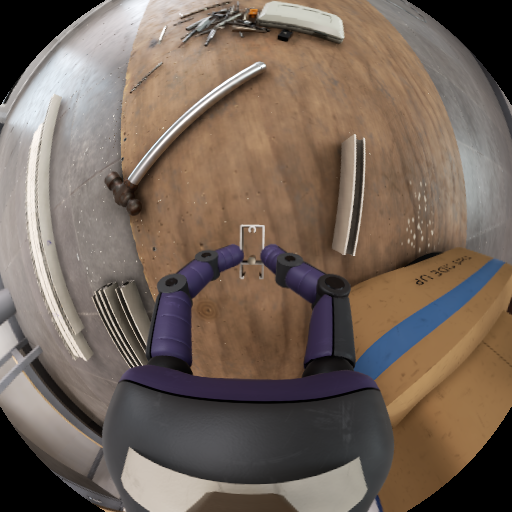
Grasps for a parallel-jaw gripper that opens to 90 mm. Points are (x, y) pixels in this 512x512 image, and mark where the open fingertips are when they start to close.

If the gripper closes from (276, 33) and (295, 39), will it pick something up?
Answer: Yes

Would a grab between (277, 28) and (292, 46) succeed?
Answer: No

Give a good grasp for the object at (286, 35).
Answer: [[273, 33], [296, 40]]

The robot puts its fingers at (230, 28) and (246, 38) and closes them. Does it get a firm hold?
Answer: Yes

